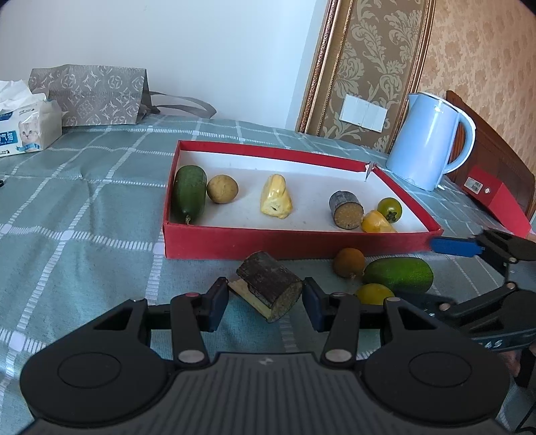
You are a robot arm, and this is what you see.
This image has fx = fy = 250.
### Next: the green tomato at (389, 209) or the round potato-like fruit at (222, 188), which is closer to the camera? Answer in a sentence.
Comparing the green tomato at (389, 209) and the round potato-like fruit at (222, 188), the smaller distance from the camera belongs to the round potato-like fruit.

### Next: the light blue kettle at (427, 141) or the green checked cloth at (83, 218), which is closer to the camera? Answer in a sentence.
Comparing the light blue kettle at (427, 141) and the green checked cloth at (83, 218), the smaller distance from the camera belongs to the green checked cloth.

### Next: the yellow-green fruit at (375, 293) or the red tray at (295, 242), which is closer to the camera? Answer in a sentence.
Comparing the yellow-green fruit at (375, 293) and the red tray at (295, 242), the smaller distance from the camera belongs to the yellow-green fruit.

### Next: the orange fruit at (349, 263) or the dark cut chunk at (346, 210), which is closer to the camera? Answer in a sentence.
Comparing the orange fruit at (349, 263) and the dark cut chunk at (346, 210), the smaller distance from the camera belongs to the orange fruit.

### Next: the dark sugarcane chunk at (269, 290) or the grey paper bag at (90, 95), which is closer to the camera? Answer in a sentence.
Comparing the dark sugarcane chunk at (269, 290) and the grey paper bag at (90, 95), the smaller distance from the camera belongs to the dark sugarcane chunk.

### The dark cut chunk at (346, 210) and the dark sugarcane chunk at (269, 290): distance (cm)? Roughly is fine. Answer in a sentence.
As the crow flies, the dark cut chunk at (346, 210) to the dark sugarcane chunk at (269, 290) is 16 cm.

